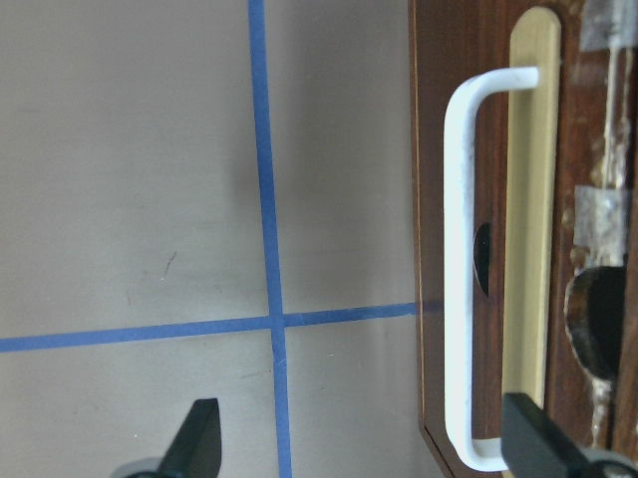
lateral/vertical alignment correction for the white handle at pixel (481, 455)
A: right by 57 millimeters, down by 40 millimeters
B: left by 57 millimeters, up by 40 millimeters
C: right by 57 millimeters, up by 40 millimeters
D: left by 57 millimeters, down by 40 millimeters
Answer:
A
fingertips to the white handle at pixel (481, 455), forward component along the gripper's pointing direction only?
A: 17 millimeters
B: 36 millimeters
Answer:
B
